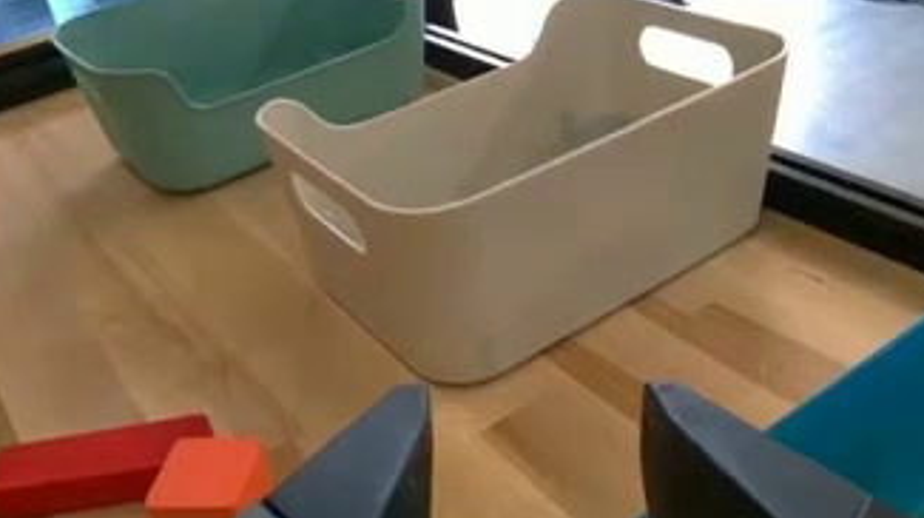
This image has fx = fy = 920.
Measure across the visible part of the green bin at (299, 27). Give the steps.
Actual size ≈ 19.2 cm
Edge pixels: (98, 116), (423, 12)
Size in the image = √((423 − 98)² + (116 − 12)²) = 341 px
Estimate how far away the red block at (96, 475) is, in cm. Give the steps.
Actual size ≈ 2.5 cm
Edge pixels: (90, 435), (102, 505)
Size in the image = √((102 − 90)² + (505 − 435)²) = 71 px
Depth = focal length × actual size / size in the image = 920 × 2.5 / 71 = 32.4 cm
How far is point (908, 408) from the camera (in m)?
0.248
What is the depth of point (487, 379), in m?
0.352
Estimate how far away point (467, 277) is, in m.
0.316
